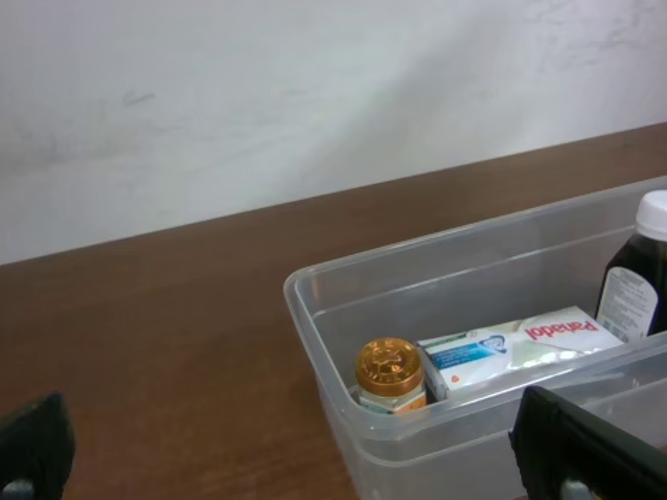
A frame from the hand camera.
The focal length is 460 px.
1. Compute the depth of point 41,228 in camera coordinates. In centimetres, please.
56.2cm
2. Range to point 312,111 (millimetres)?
597mm
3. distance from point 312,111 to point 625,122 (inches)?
19.8in
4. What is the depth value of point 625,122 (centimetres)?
74.7cm
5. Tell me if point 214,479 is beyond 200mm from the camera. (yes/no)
yes
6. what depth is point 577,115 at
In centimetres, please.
71.6cm
